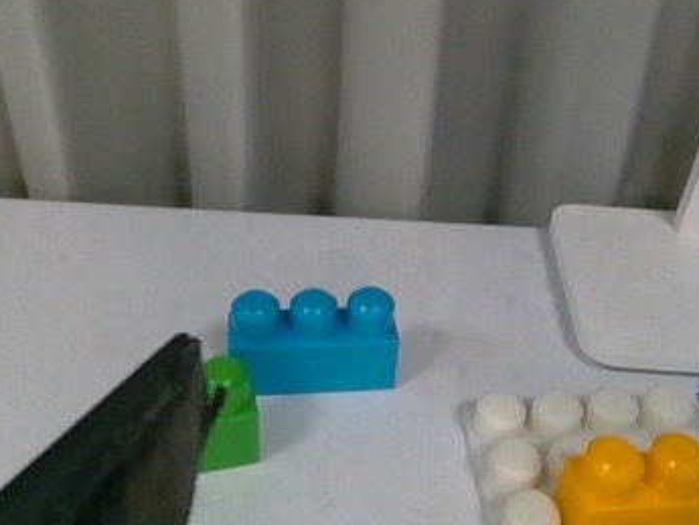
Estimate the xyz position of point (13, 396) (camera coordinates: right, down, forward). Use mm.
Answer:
(-192, 76, 471)

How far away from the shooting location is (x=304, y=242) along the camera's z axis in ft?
2.042

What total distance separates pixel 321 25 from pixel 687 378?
36.5 centimetres

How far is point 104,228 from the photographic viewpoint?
61.9cm

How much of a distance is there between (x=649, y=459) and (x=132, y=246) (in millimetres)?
389

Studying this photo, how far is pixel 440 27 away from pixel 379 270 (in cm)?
18.3

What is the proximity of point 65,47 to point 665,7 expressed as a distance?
1.484 feet

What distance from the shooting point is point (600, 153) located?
0.637 metres

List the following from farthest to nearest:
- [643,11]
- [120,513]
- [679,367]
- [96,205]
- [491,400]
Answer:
[96,205] → [643,11] → [679,367] → [491,400] → [120,513]

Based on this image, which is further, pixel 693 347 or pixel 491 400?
pixel 693 347

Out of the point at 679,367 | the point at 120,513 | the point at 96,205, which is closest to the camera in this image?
the point at 120,513

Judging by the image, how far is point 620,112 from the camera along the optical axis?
61.5cm

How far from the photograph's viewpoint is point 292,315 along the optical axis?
0.450 meters

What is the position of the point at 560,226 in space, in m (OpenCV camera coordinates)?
(0.161, -0.028, 0.615)

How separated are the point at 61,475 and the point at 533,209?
636 millimetres

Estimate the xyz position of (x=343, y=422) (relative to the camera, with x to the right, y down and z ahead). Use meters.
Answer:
(-0.003, 0.090, 0.463)

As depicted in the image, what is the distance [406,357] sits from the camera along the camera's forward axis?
0.512m

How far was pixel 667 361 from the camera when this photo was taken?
0.502 meters

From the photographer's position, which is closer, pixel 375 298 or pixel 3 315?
pixel 375 298

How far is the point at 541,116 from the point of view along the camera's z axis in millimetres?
631

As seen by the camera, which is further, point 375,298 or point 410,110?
point 410,110

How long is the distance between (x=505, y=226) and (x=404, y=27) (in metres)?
0.215

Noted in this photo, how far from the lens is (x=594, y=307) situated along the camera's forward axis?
1.757ft
